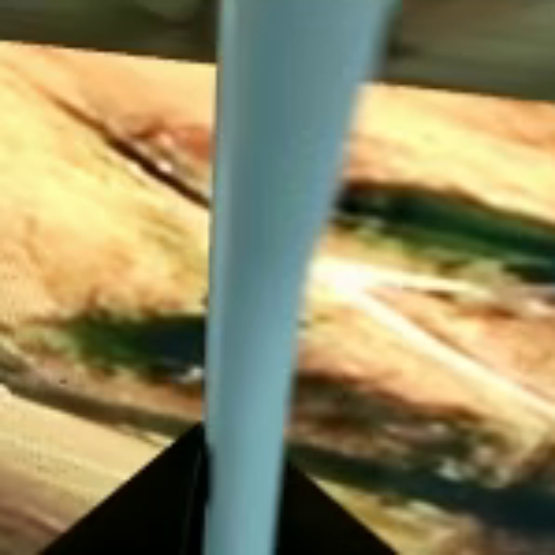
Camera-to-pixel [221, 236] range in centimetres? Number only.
16.9
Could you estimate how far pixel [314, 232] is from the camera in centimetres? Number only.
16.9
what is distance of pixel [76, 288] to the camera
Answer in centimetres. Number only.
17.2
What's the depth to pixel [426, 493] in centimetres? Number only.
17.7
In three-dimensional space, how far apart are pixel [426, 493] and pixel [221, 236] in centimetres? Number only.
6.5
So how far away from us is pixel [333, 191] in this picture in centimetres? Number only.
16.8
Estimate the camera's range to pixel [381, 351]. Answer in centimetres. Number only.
17.3
